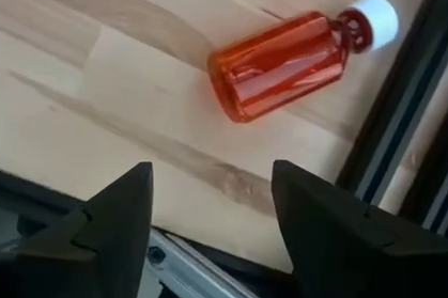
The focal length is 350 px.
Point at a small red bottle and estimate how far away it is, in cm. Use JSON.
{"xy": [282, 66], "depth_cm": 19.1}
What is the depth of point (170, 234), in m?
0.219
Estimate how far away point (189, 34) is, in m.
0.204
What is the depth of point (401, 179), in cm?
22.4
